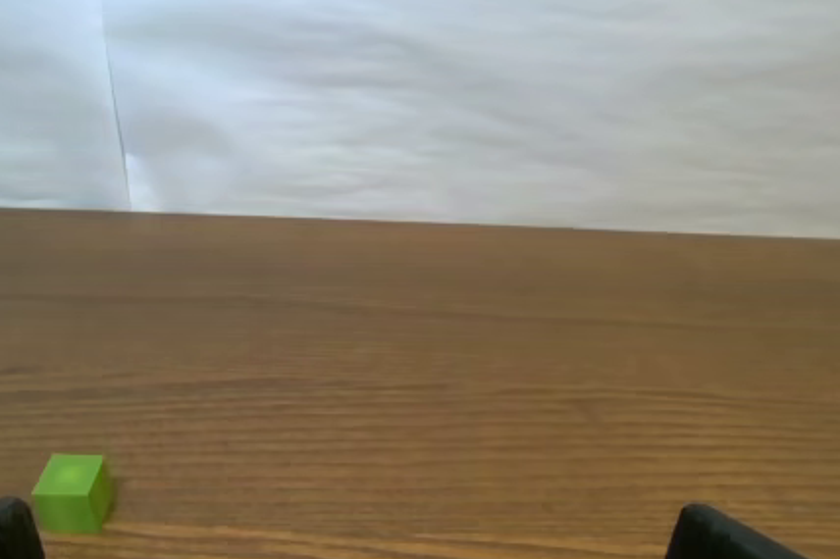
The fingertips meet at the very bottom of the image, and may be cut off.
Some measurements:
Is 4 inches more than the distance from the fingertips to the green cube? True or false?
false

